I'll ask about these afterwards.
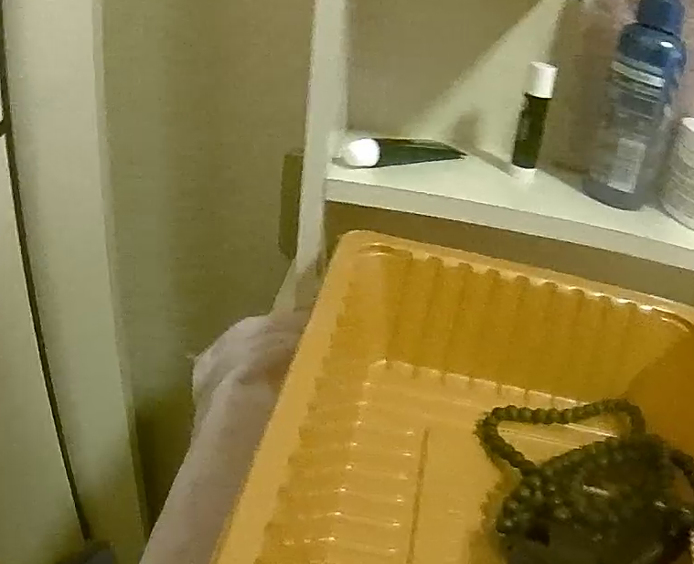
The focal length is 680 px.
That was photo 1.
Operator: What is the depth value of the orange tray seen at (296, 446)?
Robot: About 9.2 in
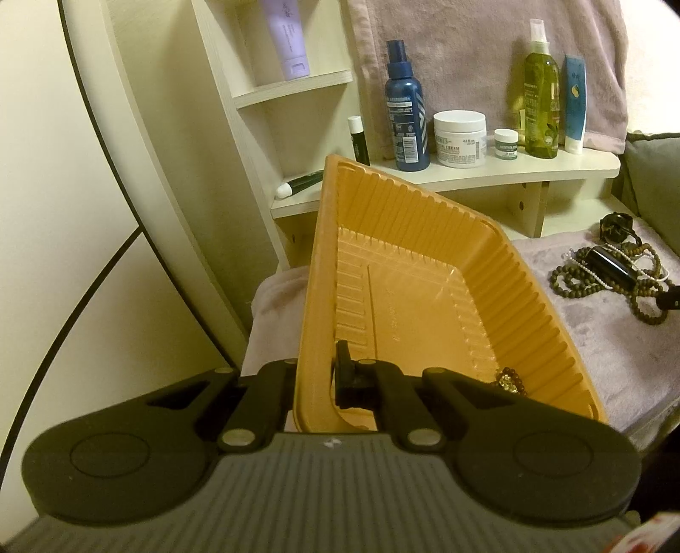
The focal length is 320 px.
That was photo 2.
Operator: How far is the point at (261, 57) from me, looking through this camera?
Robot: About 12.2 in
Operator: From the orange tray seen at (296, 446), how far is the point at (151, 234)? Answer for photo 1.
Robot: About 13.2 in
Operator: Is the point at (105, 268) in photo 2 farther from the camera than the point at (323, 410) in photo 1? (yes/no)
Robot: Yes
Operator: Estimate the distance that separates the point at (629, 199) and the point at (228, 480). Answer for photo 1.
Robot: About 10.8 in
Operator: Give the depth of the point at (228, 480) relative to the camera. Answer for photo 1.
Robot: About 11.7 in
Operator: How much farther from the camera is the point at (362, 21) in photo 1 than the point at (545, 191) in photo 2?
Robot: 3.8 in
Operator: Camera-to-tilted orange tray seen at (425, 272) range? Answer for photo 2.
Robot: About 12.7 in
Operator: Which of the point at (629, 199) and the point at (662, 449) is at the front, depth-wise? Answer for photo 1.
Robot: The point at (662, 449)
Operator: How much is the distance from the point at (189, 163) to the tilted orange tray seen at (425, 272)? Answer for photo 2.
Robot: About 14.2 in
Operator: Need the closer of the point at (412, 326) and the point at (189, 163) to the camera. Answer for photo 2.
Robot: The point at (412, 326)
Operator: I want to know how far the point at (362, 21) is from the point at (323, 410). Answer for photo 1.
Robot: About 10.4 in
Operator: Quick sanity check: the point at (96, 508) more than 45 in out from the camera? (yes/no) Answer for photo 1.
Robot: No
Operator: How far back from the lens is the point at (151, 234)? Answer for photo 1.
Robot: About 20.7 in
